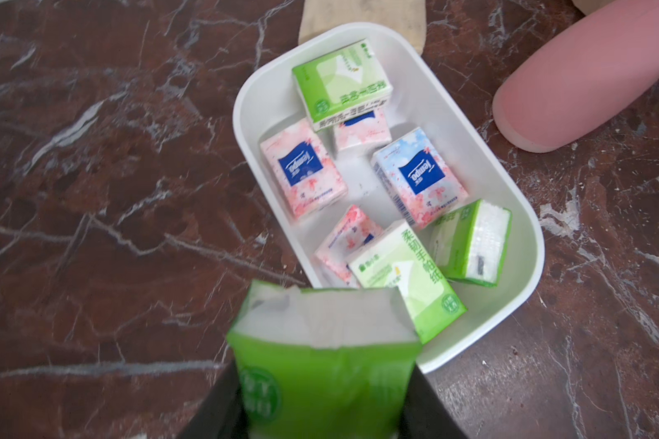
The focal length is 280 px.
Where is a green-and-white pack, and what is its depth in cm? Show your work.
Pixel: (343, 84)
Endpoints: (303, 100), (383, 69)
Span in the image = √((383 - 303)² + (100 - 69)²) = 86 px
Real span ≈ 7.2 cm
Depth = focal length · real span / span in the image = 280 · 7.2 / 86 = 23.4 cm
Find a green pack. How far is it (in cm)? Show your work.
Pixel: (470, 231)
Endpoints: (462, 281), (477, 200)
Span in the image = √((477 - 462)² + (281 - 200)²) = 82 px
Real span ≈ 5.3 cm
Depth = focal length · real span / span in the image = 280 · 5.3 / 82 = 18.1 cm
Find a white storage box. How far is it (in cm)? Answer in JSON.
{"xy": [269, 105], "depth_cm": 26.3}
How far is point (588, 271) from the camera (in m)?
0.26
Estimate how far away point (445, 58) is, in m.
0.31
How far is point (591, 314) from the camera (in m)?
0.25
